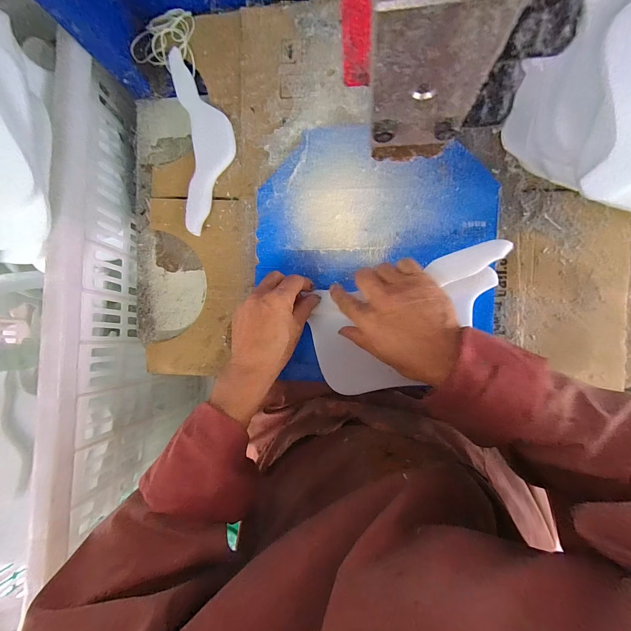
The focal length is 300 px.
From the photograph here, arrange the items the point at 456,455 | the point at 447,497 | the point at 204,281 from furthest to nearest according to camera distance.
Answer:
the point at 204,281 > the point at 456,455 > the point at 447,497

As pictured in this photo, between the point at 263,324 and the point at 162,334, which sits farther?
the point at 162,334

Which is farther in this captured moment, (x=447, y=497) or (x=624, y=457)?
(x=447, y=497)

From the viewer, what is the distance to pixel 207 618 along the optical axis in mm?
189

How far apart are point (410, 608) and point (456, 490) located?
182 mm

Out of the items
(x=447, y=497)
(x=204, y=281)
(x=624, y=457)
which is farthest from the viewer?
(x=204, y=281)

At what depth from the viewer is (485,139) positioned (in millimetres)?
360

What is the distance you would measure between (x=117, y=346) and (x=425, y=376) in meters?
0.41

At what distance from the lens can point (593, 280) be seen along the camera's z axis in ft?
1.15

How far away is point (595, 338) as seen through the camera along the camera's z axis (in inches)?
13.87

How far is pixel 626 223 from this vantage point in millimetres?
345

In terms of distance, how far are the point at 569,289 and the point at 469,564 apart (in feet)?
1.05

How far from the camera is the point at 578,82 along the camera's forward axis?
26.2 centimetres

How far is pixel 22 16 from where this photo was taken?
43.1 cm

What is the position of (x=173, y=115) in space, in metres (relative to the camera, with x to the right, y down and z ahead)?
(-0.201, -0.284, 0.421)

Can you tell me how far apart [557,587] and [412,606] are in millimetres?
81

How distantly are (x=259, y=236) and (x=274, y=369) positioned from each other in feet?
0.63

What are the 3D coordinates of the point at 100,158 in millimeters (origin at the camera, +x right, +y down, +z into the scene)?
(-289, -211, 399)

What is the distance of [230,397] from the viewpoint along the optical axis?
0.941 ft

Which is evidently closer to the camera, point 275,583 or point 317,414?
point 275,583

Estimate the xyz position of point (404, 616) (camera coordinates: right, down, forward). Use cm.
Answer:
(4.7, 16.0, 15.8)

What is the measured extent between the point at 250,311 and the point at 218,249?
0.14 m

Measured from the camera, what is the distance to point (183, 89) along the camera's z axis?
15.62 inches
